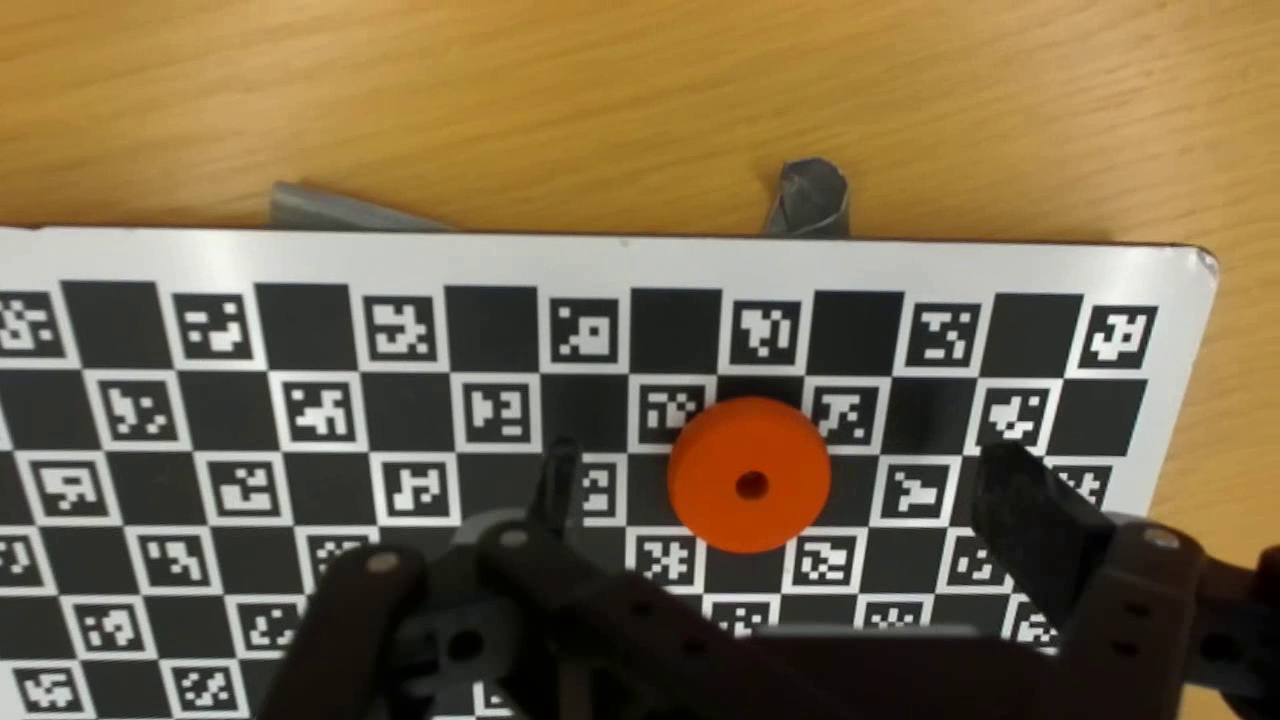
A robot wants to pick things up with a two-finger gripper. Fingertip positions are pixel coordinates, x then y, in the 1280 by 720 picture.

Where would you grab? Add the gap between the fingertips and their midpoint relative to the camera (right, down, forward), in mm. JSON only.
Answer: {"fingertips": [[626, 504], [867, 428]], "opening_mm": 59, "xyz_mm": [24, 24, 172]}

